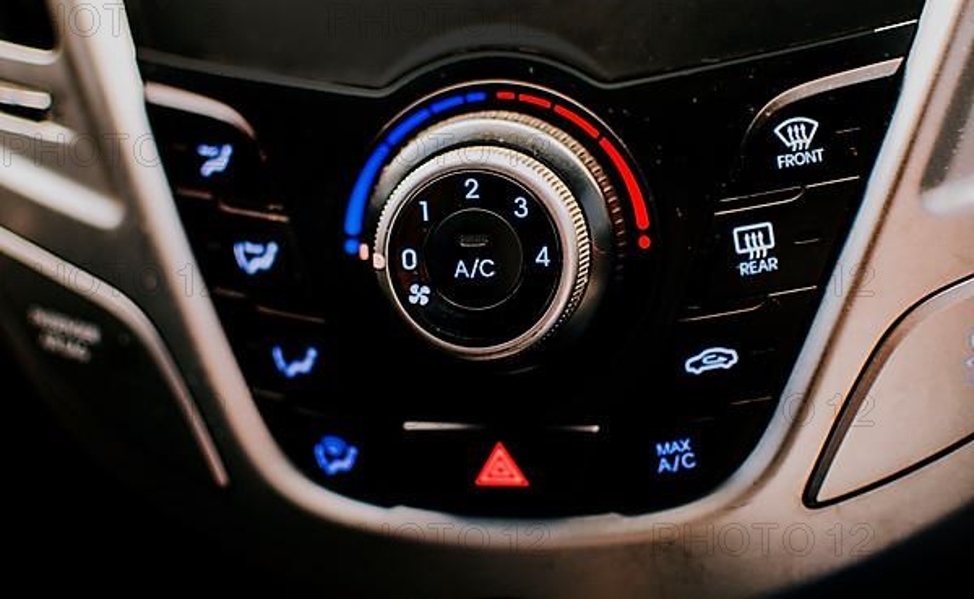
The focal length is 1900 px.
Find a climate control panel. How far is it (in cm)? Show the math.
Position in the image: (526, 267)
Opposite edges: (208, 286), (844, 234)
Apparent span = √((844 − 208)² + (286 − 234)²) = 638 px
Actual span ≈ 16.9 cm
Distance = focal length × actual span / apparent span = 1900 × 16.9 / 638 = 50.3 cm
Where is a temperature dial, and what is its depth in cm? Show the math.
Position in the image: (491, 232)
Opposite edges: (461, 356), (520, 116)
Apparent span = √((520 − 461)² + (356 − 116)²) = 247 px
Actual span ≈ 6.4 cm
Distance = focal length × actual span / apparent span = 1900 × 6.4 / 247 = 49.2 cm
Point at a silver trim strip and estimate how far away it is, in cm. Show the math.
Position in the image: (823, 88)
Opposite edges: (747, 129), (901, 59)
Apparent span = √((901 − 747)² + (129 − 59)²) = 169 px
Actual span ≈ 4.4 cm
Distance = focal length × actual span / apparent span = 1900 × 4.4 / 169 = 49.5 cm
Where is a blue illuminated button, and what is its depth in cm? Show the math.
Position in the image: (210, 159)
Opposite edges: (150, 117), (273, 202)
Apparent span = √((273 − 150)² + (202 − 117)²) = 150 px
Actual span ≈ 4.0 cm
Distance = focal length × actual span / apparent span = 1900 × 4.0 / 150 = 50.7 cm
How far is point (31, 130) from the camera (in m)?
0.53
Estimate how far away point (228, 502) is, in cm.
54.5
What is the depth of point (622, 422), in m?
0.52
